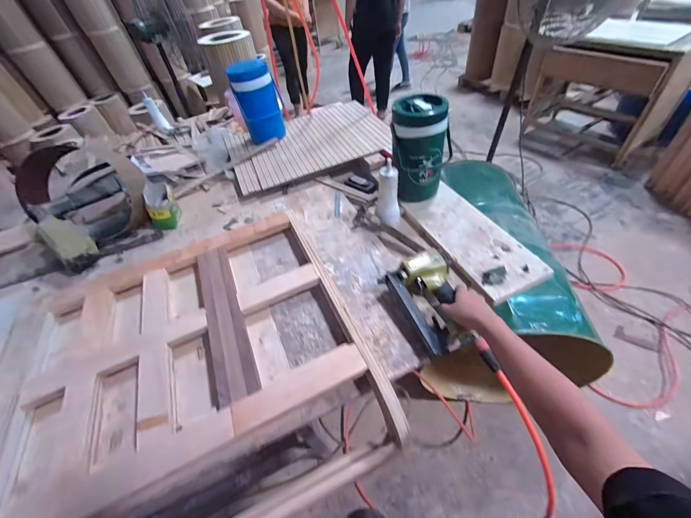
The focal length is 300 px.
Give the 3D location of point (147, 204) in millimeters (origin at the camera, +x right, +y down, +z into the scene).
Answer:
(-570, -156, 864)

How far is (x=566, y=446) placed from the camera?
1.006 feet

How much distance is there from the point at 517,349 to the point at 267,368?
424 mm

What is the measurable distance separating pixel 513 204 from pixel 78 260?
1.465 meters

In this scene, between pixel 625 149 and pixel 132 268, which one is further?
pixel 625 149

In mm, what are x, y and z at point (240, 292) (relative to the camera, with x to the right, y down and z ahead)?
(-248, 78, 713)

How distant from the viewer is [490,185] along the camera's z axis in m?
1.284

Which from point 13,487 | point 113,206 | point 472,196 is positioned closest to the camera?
point 13,487

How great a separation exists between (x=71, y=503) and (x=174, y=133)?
1.566m

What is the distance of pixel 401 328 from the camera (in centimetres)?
60.5

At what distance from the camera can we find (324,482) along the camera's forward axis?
53.5 centimetres

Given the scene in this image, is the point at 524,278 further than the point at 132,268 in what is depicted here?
No

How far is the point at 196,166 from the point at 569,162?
8.514 feet

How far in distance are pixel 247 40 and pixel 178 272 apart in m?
1.727

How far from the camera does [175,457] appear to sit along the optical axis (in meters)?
0.469

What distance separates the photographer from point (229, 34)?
1.793 m

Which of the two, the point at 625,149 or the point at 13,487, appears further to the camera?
the point at 625,149

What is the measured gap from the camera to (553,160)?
7.747ft

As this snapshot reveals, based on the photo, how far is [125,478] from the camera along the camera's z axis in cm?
50.5

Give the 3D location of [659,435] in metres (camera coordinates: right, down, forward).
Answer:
(1.108, 0.622, 1.061)

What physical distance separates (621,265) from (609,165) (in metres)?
0.915

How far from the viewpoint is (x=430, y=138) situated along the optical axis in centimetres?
73.7

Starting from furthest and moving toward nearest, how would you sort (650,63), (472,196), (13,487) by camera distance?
(650,63)
(472,196)
(13,487)
